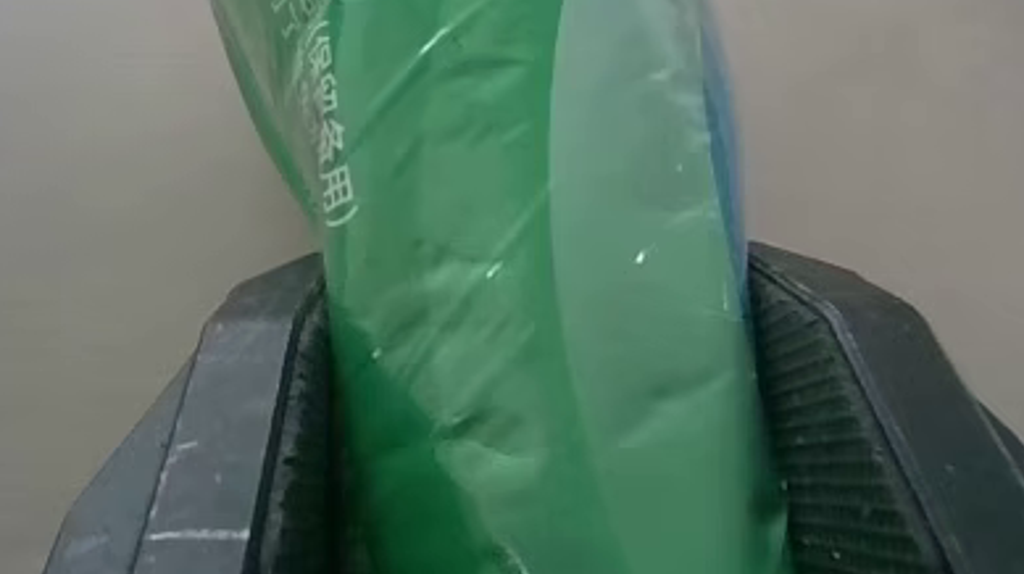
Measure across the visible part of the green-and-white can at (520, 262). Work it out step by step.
Physical span: about 3.2 cm
Edge pixels: (329, 292), (737, 230)
Span in pixels = sqrt((737 - 329)^2 + (292 - 230)^2) = 413 px
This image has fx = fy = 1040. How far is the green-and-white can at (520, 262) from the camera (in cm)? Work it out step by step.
Depth = focal length * physical span / span in pixels = 1040 * 3.2 / 413 = 8.1 cm
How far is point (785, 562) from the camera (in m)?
0.07
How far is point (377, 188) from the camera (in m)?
0.08
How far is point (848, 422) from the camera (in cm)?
6.8
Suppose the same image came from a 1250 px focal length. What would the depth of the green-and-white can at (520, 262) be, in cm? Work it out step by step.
Depth = focal length * physical span / span in pixels = 1250 * 3.2 / 413 = 9.7 cm
